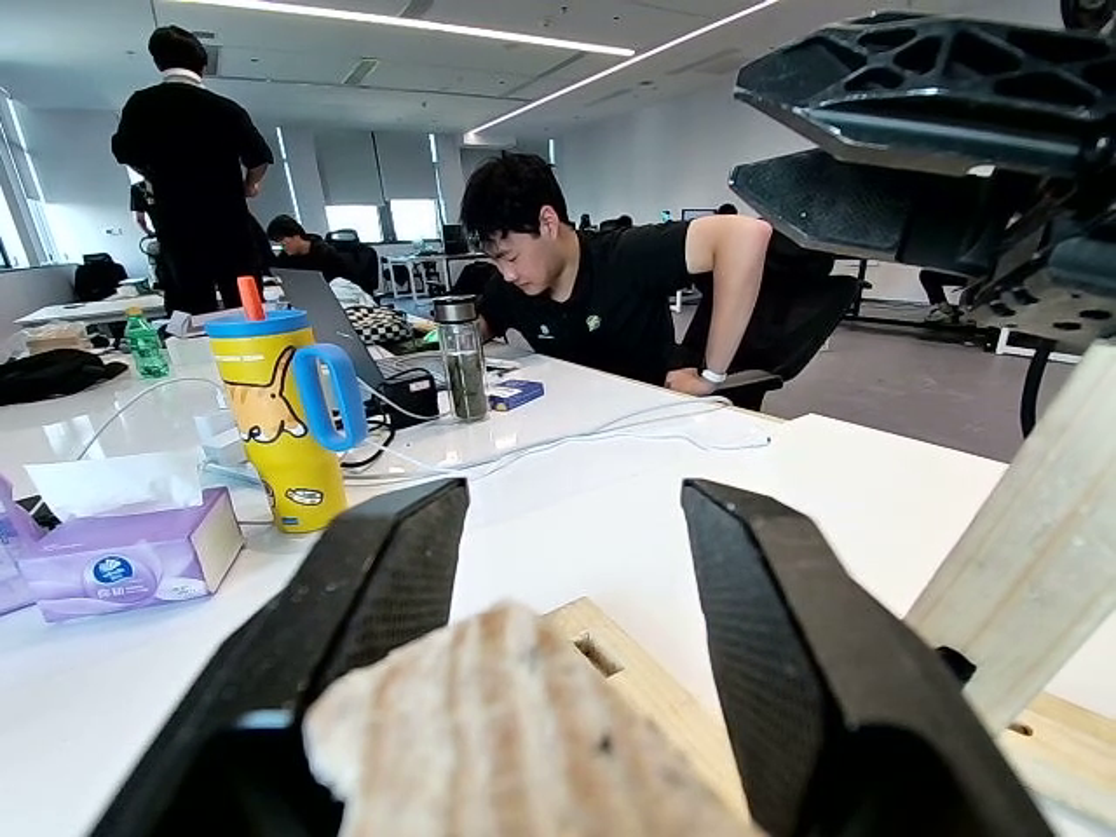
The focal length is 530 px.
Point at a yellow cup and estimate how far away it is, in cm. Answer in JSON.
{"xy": [269, 358], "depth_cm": 45.1}
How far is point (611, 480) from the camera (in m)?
0.586
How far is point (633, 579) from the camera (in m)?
0.419
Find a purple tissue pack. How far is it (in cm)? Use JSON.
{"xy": [129, 562], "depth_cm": 40.1}
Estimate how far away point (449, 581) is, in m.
0.092
